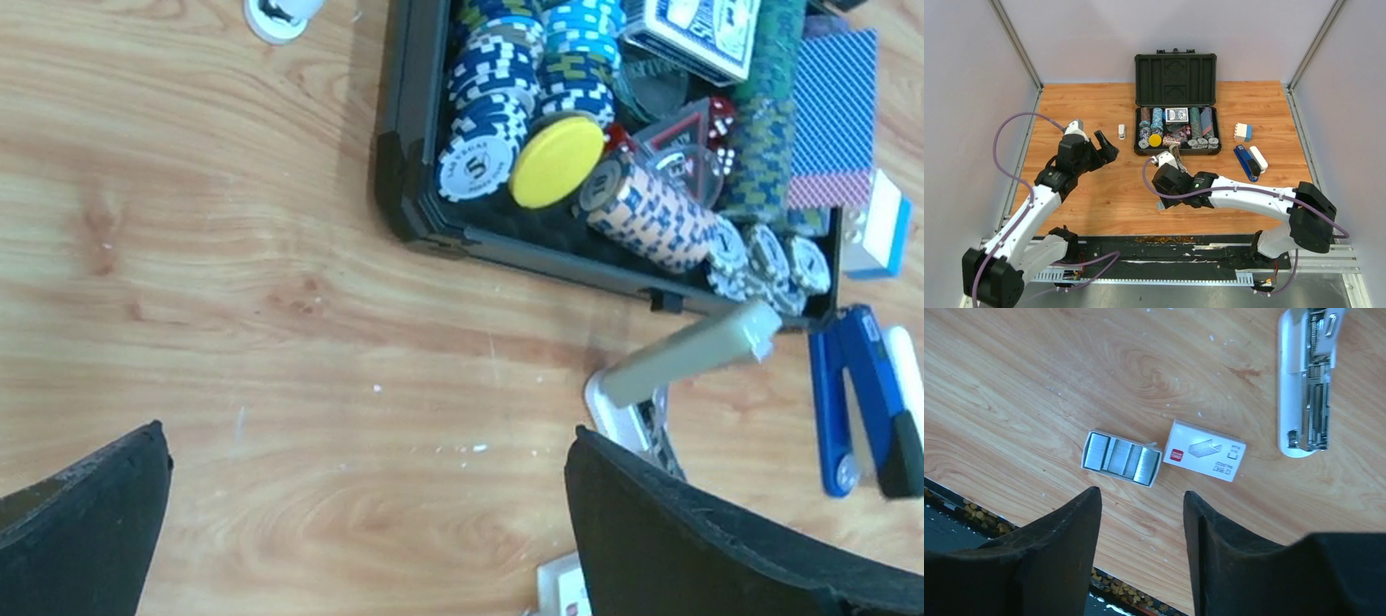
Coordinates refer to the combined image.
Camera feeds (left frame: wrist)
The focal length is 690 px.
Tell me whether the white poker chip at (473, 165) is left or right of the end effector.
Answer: right
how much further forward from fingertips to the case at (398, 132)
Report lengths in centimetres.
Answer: approx. 19.0 centimetres
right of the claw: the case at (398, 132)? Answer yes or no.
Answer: yes
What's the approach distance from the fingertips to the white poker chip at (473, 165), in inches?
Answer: approx. 7.2 inches
